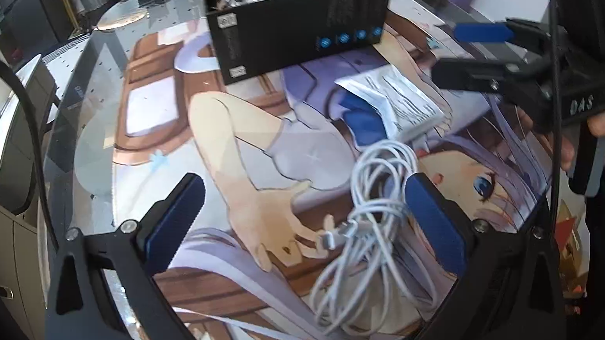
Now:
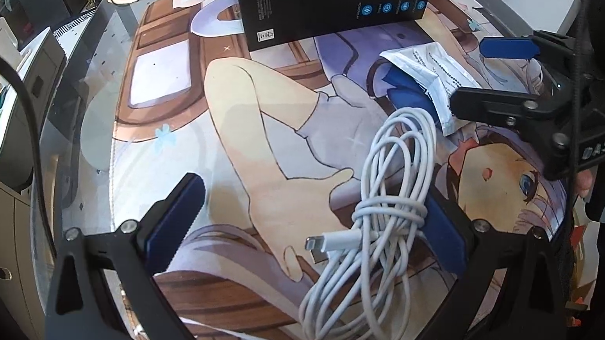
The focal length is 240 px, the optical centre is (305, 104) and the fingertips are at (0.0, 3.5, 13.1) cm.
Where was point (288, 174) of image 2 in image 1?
[258, 186]
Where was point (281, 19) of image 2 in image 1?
[250, 58]
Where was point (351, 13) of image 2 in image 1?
[311, 46]
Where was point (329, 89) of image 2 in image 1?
[291, 115]
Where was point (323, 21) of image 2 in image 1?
[287, 56]
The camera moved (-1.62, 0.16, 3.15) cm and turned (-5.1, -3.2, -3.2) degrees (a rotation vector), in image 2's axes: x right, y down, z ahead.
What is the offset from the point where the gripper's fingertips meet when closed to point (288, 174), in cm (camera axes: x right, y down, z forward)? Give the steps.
Match in image 1: (258, 186)
Lens distortion: too large to triangulate
Depth by eye: about 12.5 cm
Right of the camera = (x - centre x) * depth / focal length = (288 - 305) * 12.5 / 240 = -0.9 cm
Down from the camera = (y - centre y) * depth / focal length = (174 - 104) * 12.5 / 240 = 3.6 cm
From the fingertips = (right, down, depth) - fingertips = (-0.9, 3.6, 12.5) - (0.0, 3.5, 13.1) = (-0.9, 0.1, -0.6) cm
Between the fingers? yes
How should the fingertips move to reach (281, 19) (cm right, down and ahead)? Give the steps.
Match in image 1: (250, 58)
Lens distortion: small
Without the rotation = (250, 58) rotated by (5.1, 3.2, 3.2) degrees = (266, 33)
Shift in x = 266 - 281 = -15 px
Pixels from centre = 266 - 305 = -39 px
Depth = (focal length * move right - pixels from centre * move ahead) / shift = (240 * (-1.62) - (-39) * 3.15) / (-15) = (-388.8 - (-122.85)) / (-15) = -265.95 / (-15) = 17.7 cm
Right of the camera: about -1.9 cm
Down from the camera: about -6.6 cm
From the fingertips = (right, down, depth) - fingertips = (-1.9, -6.6, 17.7) - (0.0, 3.5, 13.1) = (-1.9, -10.1, 4.6) cm
Between the fingers? no
